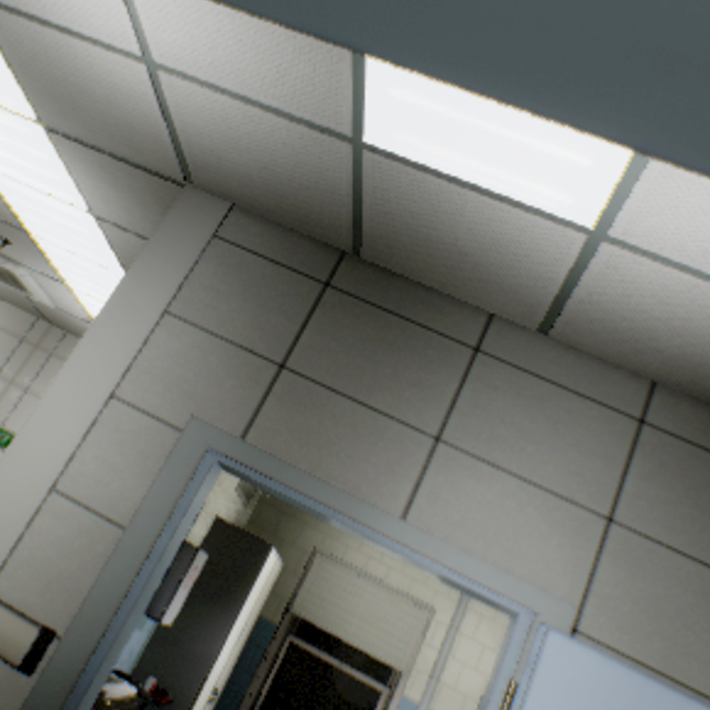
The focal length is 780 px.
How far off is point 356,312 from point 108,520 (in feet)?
4.92

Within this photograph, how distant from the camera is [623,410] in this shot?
376 cm

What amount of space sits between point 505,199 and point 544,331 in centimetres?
102

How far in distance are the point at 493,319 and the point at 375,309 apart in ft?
1.92

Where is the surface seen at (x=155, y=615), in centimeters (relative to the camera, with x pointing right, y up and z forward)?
(-149, -189, 604)

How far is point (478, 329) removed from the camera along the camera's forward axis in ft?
12.8

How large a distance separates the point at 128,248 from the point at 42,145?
43.9 inches

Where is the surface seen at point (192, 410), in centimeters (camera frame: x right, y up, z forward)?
(-78, -24, 375)

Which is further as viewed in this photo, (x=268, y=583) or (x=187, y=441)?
(x=268, y=583)

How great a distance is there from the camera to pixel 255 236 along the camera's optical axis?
4076 millimetres

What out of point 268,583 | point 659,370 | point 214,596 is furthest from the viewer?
point 268,583

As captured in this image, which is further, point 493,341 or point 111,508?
point 493,341

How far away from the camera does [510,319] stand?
3.88m

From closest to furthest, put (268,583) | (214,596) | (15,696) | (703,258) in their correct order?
(703,258)
(15,696)
(214,596)
(268,583)

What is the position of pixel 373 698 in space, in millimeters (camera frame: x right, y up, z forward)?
(161, -3281, 8097)

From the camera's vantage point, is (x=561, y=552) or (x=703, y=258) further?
(x=561, y=552)

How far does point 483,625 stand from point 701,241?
6.27m

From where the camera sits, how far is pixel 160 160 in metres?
4.05

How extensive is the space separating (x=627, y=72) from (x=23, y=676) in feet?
11.5

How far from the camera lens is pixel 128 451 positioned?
12.1 feet

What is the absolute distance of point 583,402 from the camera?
12.4ft

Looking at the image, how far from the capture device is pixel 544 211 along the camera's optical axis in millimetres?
2993

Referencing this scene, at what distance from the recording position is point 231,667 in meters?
7.56
